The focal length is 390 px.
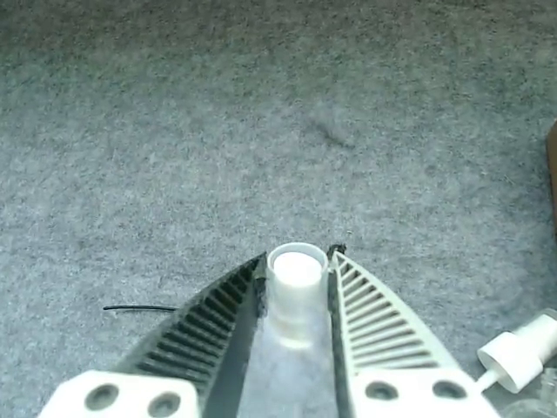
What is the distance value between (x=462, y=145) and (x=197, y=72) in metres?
0.198

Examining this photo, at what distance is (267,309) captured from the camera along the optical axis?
0.139 metres

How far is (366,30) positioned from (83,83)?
22.8 centimetres

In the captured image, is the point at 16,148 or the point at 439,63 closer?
the point at 439,63

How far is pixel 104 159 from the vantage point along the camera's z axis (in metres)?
0.290

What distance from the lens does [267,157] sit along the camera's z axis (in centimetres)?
26.6

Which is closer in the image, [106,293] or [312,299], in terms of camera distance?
[312,299]

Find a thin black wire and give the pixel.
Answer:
(139, 307)

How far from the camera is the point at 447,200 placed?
233 millimetres

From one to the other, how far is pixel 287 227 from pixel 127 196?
0.117 m

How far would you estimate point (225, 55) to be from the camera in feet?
1.003

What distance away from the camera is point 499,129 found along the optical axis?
0.245 m

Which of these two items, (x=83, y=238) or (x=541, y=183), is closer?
(x=541, y=183)

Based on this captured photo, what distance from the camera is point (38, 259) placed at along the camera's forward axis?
0.269 m

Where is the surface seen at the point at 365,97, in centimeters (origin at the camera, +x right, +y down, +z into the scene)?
(6.0, -7.6, 27.0)

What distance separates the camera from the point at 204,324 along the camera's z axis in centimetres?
10.2

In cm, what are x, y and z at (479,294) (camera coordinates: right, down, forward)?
(10.9, 4.6, 21.2)

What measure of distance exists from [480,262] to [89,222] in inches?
9.83
